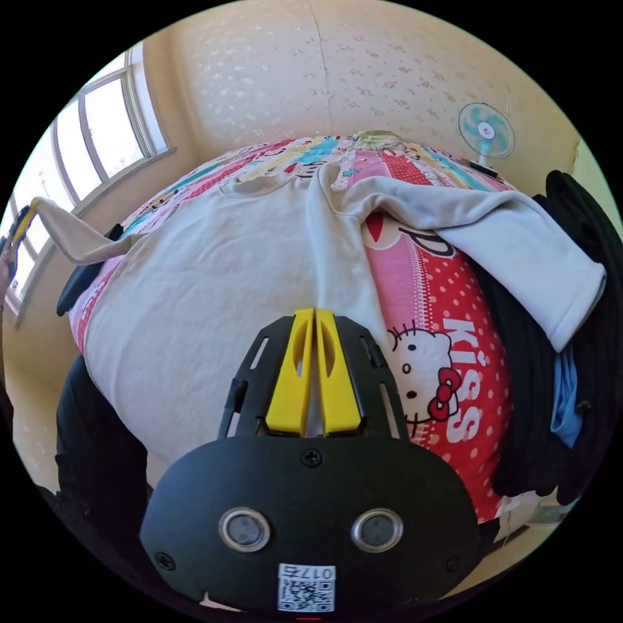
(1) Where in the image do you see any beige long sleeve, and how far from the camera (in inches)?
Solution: column 215, row 286, 8.6 inches
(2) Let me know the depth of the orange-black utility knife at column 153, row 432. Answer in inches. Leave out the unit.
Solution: Not found.
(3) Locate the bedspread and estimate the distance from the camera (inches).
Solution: column 448, row 363, 5.5 inches
